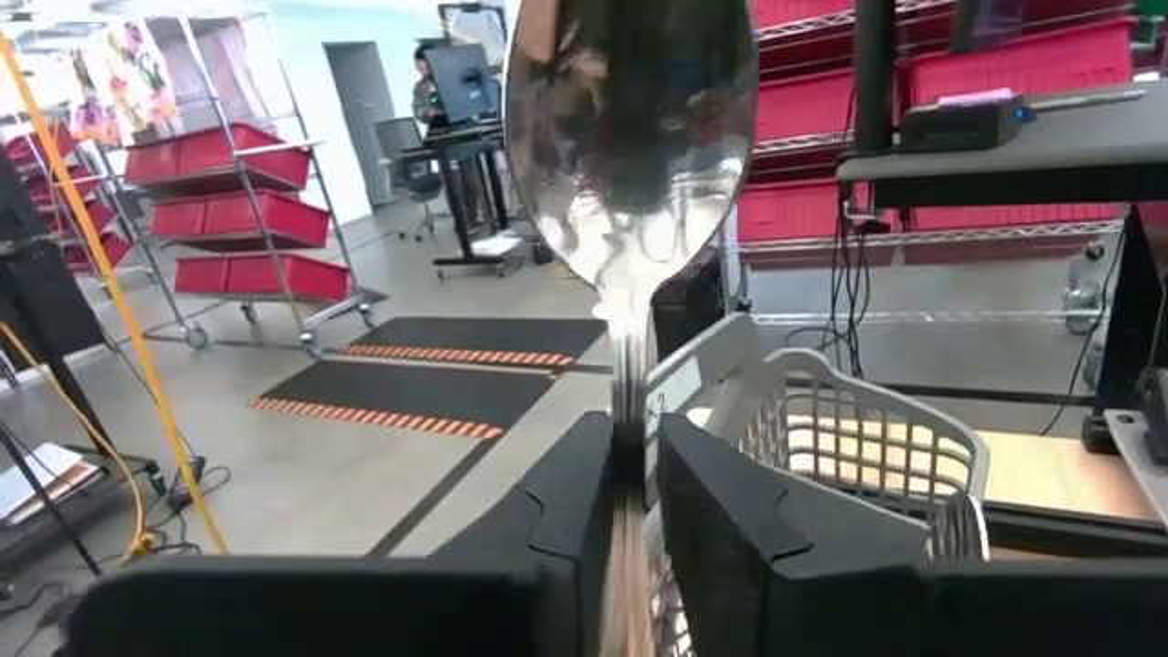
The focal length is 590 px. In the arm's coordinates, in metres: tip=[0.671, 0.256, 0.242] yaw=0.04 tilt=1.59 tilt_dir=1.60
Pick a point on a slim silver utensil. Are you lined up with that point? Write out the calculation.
Slim silver utensil: at (630, 70)
Where the gripper would land if it went straight down: (643, 437)
Offset right in the picture ≈ 0.011 m, ignoring height (the point only appears left of the landing spot because of the viewpoint)
Offset up in the picture ≈ 0.023 m
Picture right, in the arm's axes = (cos(yaw), sin(yaw)) = (cos(0.04), sin(0.04)) = (0.999, 0.040)
Picture up, in the arm's axes = (-sin(yaw), cos(yaw)) = (-0.040, 0.999)
Move = offset right · picture right + offset up · picture up = 0.011 · (0.999, 0.040) + 0.023 · (-0.040, 0.999) = (0.010, 0.023) m
Goal = tip + move = (0.671, 0.256) + (0.010, 0.023) = (0.681, 0.279) m
Length of the move = √(0.010² + 0.023²) = 0.025 m
Lined up (within 0.02 m)? 0.025 ≥ 0.02, so no
